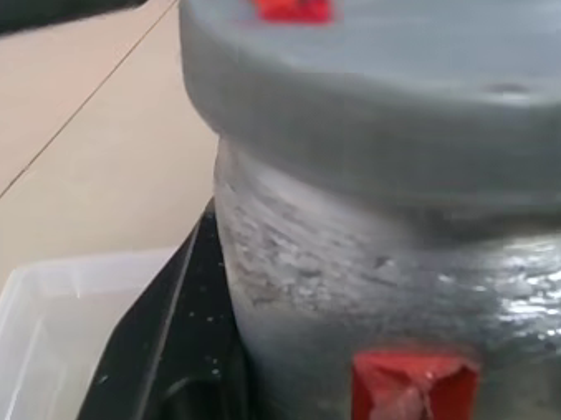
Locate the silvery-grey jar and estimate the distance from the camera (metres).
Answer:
[450, 301], 0.054 metres

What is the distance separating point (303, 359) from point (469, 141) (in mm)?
25

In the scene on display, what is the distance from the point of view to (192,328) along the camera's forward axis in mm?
67

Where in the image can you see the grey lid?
[460, 60]

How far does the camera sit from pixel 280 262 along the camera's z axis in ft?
0.19

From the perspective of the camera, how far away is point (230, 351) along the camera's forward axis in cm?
6.4

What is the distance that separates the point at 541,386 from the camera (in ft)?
0.18

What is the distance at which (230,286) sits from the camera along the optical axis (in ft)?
0.22

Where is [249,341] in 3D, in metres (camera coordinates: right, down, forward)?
(-0.003, 0.013, 0.065)

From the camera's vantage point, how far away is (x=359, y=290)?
5.5cm

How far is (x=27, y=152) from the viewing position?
1.433 feet

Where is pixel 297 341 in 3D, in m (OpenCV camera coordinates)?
(0.002, 0.012, 0.060)

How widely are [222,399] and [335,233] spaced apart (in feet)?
0.07

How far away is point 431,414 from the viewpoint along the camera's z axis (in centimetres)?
5.7
